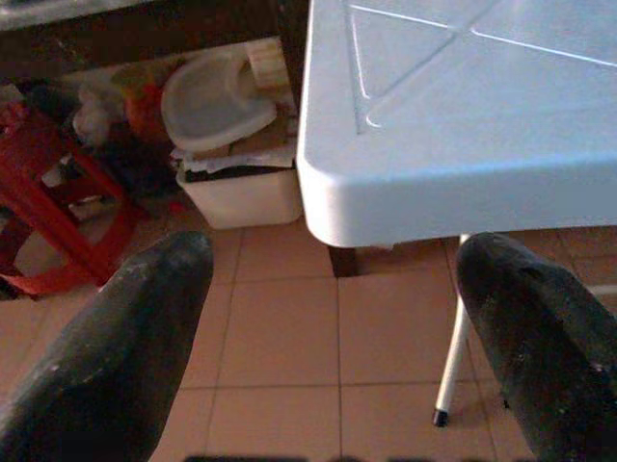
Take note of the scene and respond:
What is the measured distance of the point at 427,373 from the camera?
79.1 centimetres

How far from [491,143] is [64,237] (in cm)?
101.2

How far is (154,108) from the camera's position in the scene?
1.116 metres

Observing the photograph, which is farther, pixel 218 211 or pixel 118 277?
pixel 218 211

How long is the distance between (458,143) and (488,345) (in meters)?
0.099

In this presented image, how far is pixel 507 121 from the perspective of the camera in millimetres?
165

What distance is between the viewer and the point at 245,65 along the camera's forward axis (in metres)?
1.153

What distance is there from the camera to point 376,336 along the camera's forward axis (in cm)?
85.6

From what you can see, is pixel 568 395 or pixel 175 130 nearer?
pixel 568 395

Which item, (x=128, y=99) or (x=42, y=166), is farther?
(x=128, y=99)

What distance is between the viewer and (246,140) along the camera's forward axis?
979 millimetres

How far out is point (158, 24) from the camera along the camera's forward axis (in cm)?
51.4

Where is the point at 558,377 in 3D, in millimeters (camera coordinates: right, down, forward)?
(40, 23, 63)

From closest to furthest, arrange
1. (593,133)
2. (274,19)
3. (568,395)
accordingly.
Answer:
(568,395), (593,133), (274,19)

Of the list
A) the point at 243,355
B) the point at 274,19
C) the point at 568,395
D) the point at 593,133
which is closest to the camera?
the point at 568,395

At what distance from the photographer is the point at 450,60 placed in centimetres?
20.7

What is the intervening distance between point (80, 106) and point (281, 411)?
1020 mm

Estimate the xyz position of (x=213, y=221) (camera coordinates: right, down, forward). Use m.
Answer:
(-0.276, -0.029, 1.113)

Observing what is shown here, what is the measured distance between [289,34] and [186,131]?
56.9 centimetres

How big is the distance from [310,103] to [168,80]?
109.7 cm

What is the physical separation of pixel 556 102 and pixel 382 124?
0.244ft

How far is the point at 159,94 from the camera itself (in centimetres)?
112.2

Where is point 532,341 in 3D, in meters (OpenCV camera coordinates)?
(0.039, 0.019, 0.069)
